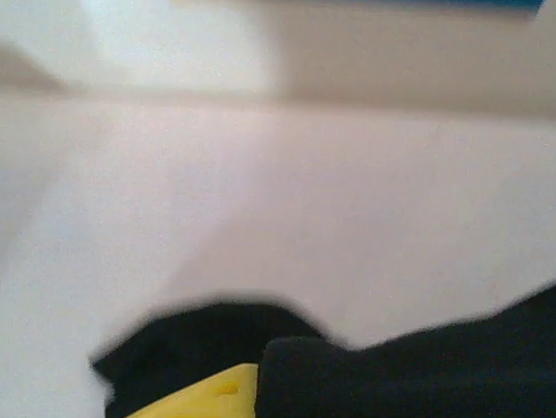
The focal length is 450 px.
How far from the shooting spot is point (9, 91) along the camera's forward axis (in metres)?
0.489

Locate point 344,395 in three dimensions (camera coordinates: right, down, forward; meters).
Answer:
(0.011, 0.031, 0.074)

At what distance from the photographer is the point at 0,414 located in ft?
0.918

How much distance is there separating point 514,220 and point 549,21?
0.789ft

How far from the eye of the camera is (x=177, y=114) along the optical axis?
511mm

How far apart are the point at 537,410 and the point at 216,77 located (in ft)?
1.614

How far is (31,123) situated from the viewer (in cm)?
46.2

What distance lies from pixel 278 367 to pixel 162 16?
0.454m

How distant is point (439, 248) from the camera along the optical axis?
439 mm

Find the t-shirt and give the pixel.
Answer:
[427,366]

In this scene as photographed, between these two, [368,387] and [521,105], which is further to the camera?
[521,105]

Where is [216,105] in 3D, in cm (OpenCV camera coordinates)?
(-7.4, -12.3, 53.1)

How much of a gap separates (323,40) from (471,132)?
0.227m

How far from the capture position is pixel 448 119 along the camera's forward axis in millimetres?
590

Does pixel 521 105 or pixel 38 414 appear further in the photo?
pixel 521 105

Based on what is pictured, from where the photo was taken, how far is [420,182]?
0.500 metres

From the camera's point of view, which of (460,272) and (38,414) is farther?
(460,272)

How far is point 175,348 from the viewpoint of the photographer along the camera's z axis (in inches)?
11.98
